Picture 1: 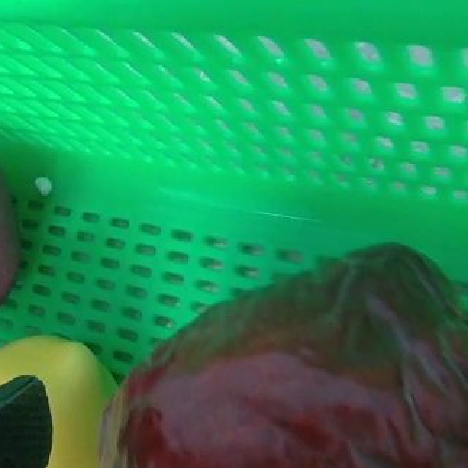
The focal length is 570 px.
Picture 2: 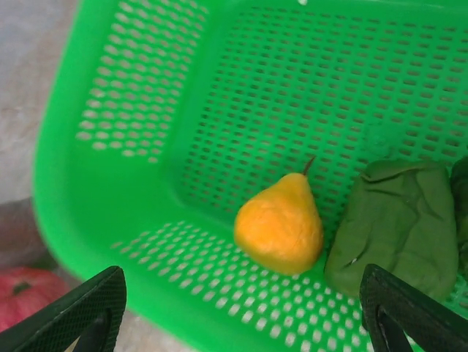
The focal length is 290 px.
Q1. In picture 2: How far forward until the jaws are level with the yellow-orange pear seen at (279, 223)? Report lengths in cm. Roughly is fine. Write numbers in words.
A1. Six centimetres.

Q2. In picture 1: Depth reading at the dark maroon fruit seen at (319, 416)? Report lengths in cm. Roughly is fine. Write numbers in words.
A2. Eight centimetres.

